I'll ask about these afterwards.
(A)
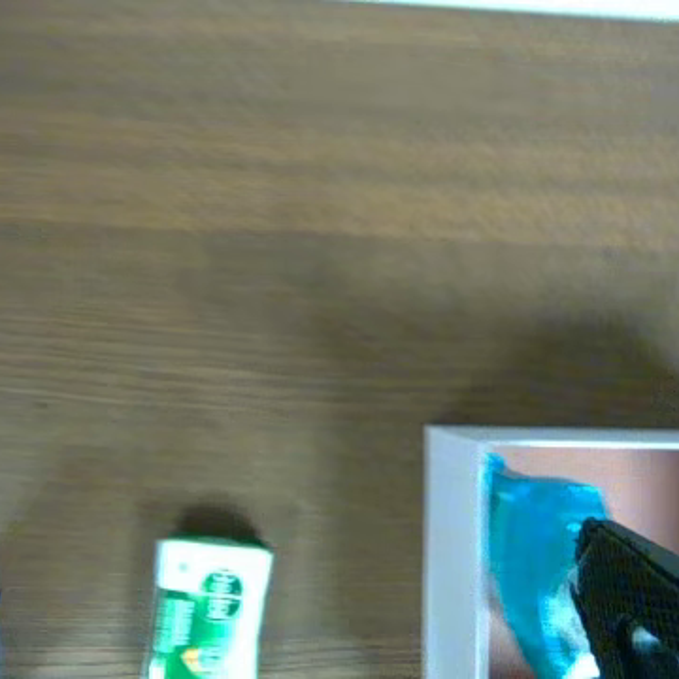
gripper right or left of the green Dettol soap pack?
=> right
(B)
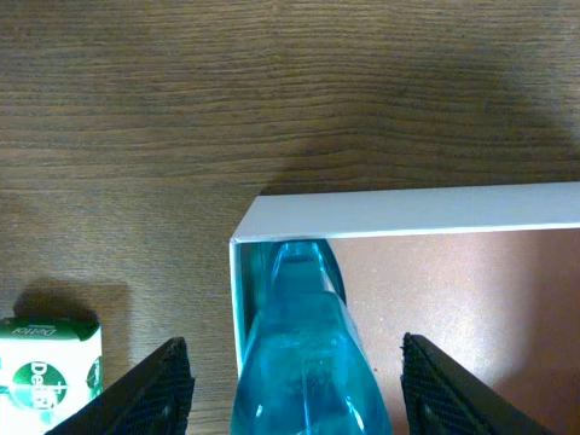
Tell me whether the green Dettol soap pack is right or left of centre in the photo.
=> left
